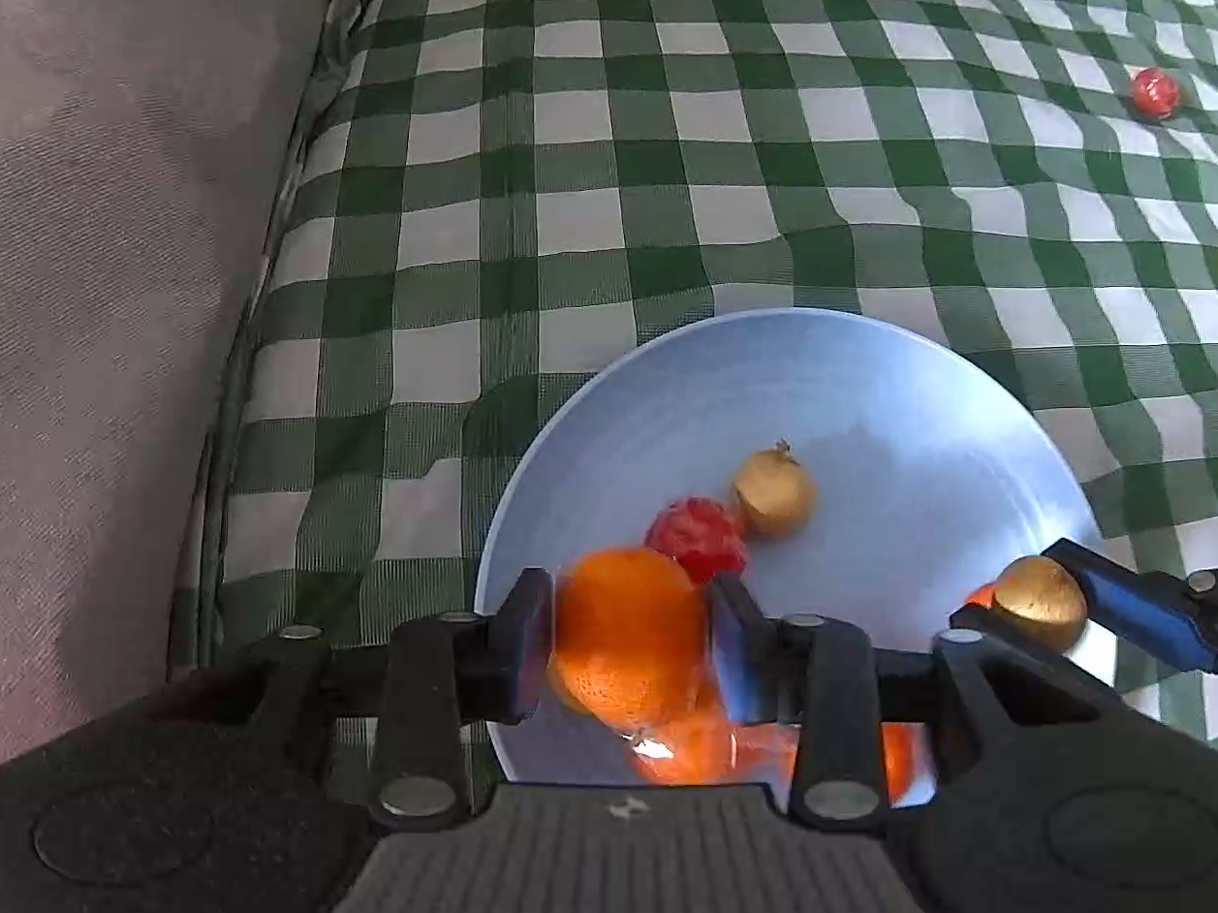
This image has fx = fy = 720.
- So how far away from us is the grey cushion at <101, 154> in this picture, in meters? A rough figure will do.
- 0.15 meters.
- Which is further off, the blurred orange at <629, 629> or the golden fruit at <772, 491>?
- The golden fruit.
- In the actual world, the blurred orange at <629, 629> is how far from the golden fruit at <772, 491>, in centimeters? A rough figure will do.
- 9 centimeters.
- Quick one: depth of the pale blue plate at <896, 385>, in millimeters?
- 232 millimeters.
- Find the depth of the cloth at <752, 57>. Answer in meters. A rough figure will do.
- 0.32 meters.
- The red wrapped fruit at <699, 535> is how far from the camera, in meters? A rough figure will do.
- 0.20 meters.
